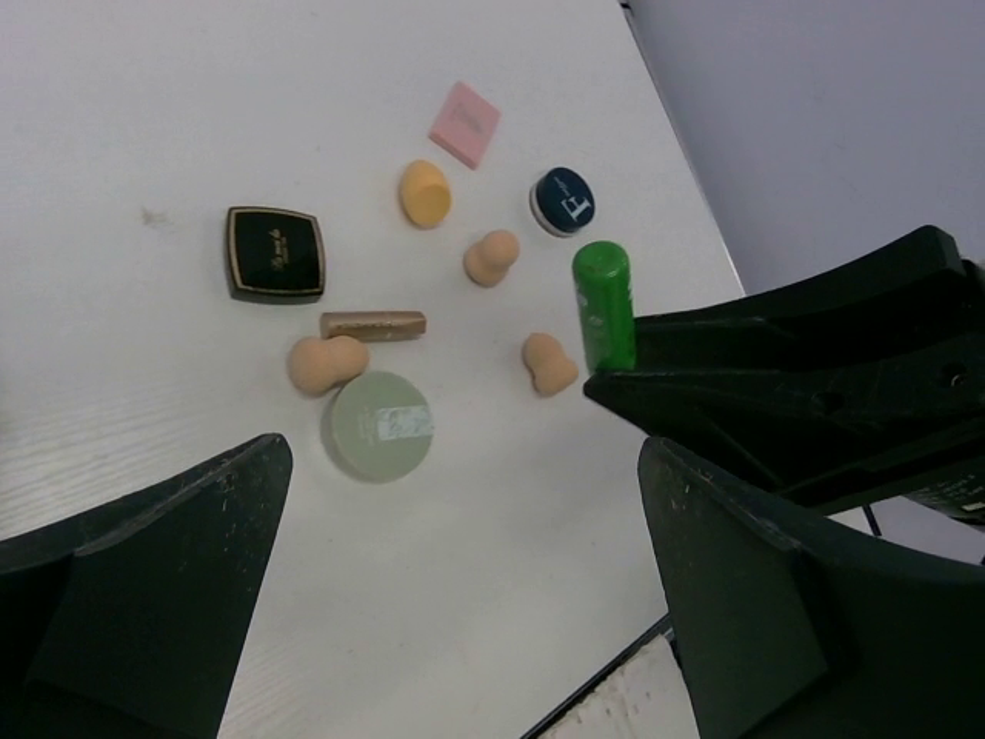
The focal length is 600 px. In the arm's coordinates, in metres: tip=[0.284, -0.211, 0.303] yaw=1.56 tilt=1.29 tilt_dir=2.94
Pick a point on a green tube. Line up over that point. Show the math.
Green tube: at (601, 265)
Going straight down, the gripper lands at: (235, 535)
Error right in the image ≈ 0.041 m
Error up in the image ≈ 0.059 m
Image right, in the arm's axes = (cos(yaw), sin(yaw)) = (cos(1.56), sin(1.56)) = (0.011, 1.000)
Image up, in the arm's axes = (-sin(yaw), cos(yaw)) = (-1.000, 0.011)
Move = error right × image right + error up × image up = 0.041 × (0.011, 1.000) + 0.059 × (-1.000, 0.011) = (-0.059, 0.042) m
New position = tip + move = (0.284, -0.211) + (-0.059, 0.042) = (0.225, -0.169) m
Distance to move = √((-0.059)² + 0.042²) = 0.072 m
Lined up to begin with (within 0.02 m)? 0.072 ≥ 0.02, so no
